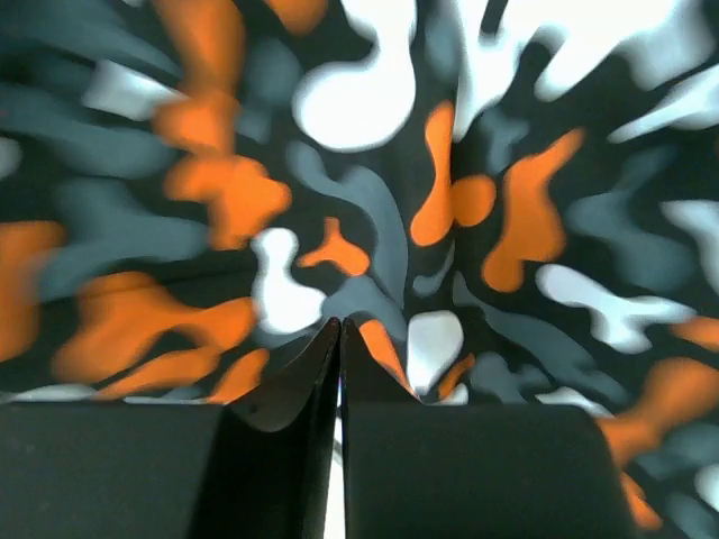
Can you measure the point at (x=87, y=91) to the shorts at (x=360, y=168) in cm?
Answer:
Measured in 3D, the distance from the point at (x=87, y=91) to the shorts at (x=360, y=168) is 10.5cm.
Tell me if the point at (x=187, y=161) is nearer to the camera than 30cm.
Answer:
yep
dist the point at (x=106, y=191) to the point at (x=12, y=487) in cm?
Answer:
As the crow flies, the point at (x=106, y=191) to the point at (x=12, y=487) is 16.6cm.
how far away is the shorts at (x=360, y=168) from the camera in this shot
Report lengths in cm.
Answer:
Along the camera's viewing axis, the shorts at (x=360, y=168) is 16.5cm out.
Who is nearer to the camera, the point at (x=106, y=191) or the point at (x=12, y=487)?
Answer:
Of the point at (x=106, y=191) and the point at (x=12, y=487), the shallower in depth is the point at (x=12, y=487).
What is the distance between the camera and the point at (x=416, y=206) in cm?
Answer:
The distance between the lens and the point at (x=416, y=206) is 16.8cm.
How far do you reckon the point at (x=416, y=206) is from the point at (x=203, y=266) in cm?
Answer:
The Euclidean distance from the point at (x=416, y=206) to the point at (x=203, y=266) measures 9.1cm.
